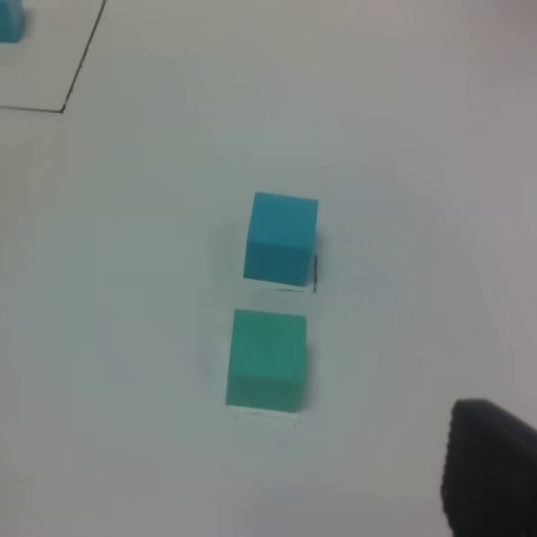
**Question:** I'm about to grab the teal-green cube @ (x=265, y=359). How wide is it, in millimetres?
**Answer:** About 41 millimetres, judging by the image.

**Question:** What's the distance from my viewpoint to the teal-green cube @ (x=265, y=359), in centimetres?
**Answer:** Approximately 36.0 centimetres.

